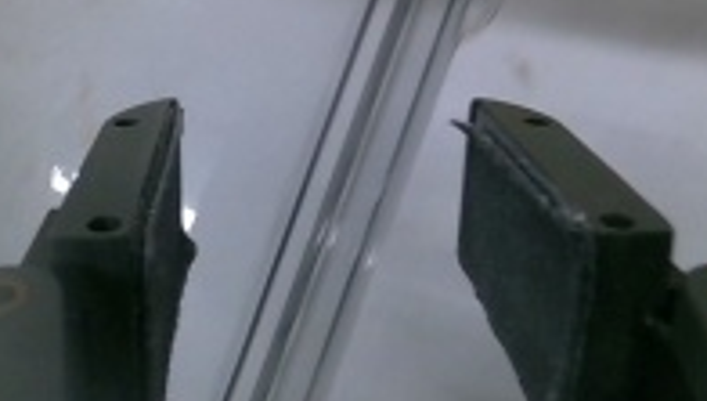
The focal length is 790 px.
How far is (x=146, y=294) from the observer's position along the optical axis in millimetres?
73

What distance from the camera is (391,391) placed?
135mm

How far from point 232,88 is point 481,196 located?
90 millimetres

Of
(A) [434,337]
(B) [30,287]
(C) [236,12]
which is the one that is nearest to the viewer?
(B) [30,287]

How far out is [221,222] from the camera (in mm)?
155

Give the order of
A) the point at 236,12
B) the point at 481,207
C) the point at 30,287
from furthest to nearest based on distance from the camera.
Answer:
the point at 236,12
the point at 481,207
the point at 30,287

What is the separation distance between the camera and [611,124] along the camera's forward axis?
151 mm

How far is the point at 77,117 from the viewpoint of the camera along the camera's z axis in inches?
6.81

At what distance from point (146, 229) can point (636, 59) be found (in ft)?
0.38

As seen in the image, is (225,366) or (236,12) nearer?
(225,366)

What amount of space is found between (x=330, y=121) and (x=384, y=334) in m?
0.05

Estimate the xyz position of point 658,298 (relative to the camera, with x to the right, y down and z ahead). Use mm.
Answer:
(27, 8, 74)

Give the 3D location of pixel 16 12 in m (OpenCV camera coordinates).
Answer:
(-0.088, -0.049, 0.193)

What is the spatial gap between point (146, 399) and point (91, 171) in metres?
0.02

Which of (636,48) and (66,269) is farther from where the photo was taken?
(636,48)

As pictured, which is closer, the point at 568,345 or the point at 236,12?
the point at 568,345

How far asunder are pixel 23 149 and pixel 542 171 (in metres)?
0.13

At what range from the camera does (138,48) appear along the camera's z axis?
0.588 feet

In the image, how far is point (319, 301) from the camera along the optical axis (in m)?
0.14

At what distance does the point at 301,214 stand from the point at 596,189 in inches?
3.19

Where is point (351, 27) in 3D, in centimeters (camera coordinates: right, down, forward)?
(-0.1, -3.8, 17.1)

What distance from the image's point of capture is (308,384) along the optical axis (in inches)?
5.42

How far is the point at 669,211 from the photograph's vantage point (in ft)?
0.46
